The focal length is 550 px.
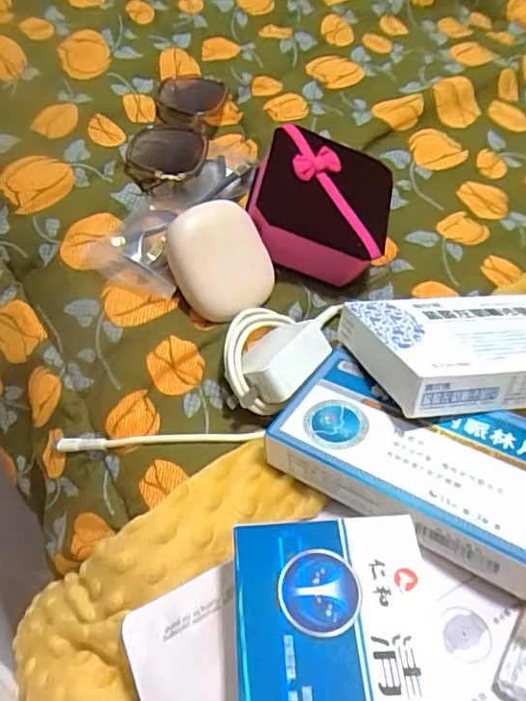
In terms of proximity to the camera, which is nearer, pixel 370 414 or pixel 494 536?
pixel 494 536

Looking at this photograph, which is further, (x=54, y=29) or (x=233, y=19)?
(x=233, y=19)

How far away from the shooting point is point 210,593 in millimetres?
277

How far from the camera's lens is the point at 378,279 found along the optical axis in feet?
1.353

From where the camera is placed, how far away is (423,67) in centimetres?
52.9

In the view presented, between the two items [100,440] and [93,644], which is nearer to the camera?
[93,644]

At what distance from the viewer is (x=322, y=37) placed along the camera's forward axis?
511 mm

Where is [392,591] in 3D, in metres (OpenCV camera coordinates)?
(0.053, 0.100, 0.242)

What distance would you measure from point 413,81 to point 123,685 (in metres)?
0.525

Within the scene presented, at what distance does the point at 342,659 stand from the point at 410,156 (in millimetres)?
382

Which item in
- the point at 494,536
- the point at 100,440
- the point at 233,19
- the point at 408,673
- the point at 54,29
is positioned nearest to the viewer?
the point at 408,673

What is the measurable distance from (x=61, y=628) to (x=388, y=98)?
1.570 ft

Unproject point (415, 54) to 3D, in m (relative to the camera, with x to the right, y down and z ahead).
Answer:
(0.148, -0.291, 0.536)

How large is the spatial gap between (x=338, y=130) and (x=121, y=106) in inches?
7.25

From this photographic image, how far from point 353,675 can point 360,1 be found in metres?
0.587

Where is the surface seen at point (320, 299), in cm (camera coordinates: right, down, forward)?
(4.1, -3.8, 40.4)

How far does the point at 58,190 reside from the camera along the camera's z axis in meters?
0.393

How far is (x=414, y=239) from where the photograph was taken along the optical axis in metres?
0.424

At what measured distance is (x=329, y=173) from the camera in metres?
0.393

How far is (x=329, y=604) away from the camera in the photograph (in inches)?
9.42

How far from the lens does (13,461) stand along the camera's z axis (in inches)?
15.87

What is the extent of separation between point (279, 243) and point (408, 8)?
0.365m

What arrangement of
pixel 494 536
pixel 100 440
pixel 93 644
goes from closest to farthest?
pixel 494 536 → pixel 93 644 → pixel 100 440
